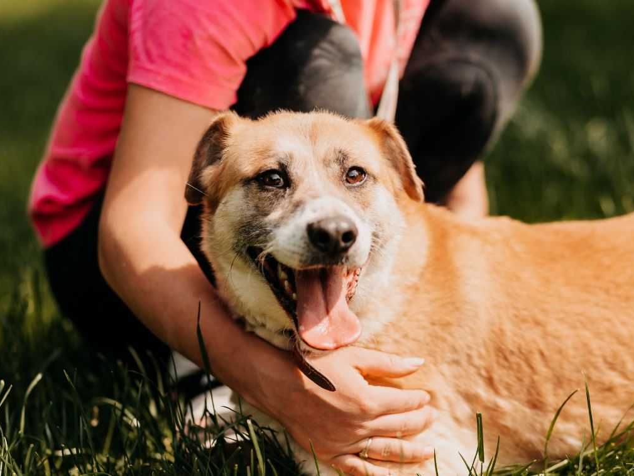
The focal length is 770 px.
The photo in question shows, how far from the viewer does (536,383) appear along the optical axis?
238cm

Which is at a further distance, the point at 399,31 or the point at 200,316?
the point at 399,31

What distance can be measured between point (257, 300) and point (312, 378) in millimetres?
293

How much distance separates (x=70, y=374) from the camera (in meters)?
3.01

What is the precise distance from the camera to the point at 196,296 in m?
2.35

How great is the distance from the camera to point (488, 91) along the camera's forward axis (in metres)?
3.19

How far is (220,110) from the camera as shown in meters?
2.52

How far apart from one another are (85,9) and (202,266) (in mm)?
10497

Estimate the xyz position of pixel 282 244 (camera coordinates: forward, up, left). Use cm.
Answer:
(210, -2, 9)

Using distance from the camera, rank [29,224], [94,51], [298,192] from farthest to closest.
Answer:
[29,224] > [94,51] > [298,192]

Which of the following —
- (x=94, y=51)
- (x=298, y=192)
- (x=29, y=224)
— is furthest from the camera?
(x=29, y=224)

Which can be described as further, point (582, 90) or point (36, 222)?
point (582, 90)

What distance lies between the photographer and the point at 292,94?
265cm

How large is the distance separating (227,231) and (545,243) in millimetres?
1080

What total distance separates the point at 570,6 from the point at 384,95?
570 cm

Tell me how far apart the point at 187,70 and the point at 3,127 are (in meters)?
5.10

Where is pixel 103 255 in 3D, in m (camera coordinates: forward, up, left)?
(2.51, -0.06, 0.70)

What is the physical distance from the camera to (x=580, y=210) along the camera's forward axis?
12.4 ft

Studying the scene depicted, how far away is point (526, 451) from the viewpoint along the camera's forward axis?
241cm

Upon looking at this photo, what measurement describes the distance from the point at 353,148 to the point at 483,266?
0.58m

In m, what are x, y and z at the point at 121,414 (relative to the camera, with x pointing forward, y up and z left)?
(2.42, -0.55, 0.62)

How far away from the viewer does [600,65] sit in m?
5.79

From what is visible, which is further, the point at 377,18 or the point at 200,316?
the point at 377,18
